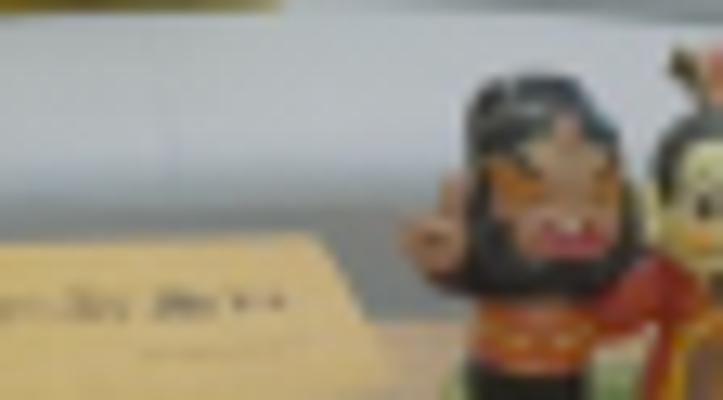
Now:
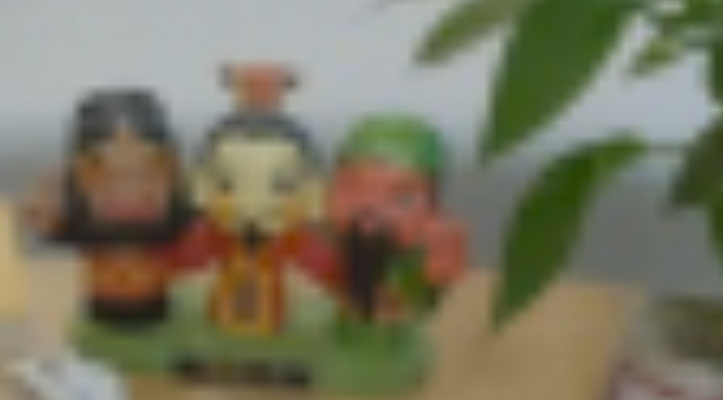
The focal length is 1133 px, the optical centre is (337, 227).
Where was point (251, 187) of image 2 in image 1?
out of view
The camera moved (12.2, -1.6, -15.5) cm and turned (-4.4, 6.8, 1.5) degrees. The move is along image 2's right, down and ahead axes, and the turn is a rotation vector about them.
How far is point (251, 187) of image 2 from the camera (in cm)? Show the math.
Same point in image 1: out of view, so can't triangulate
Depth by eye ≈ 50.1 cm
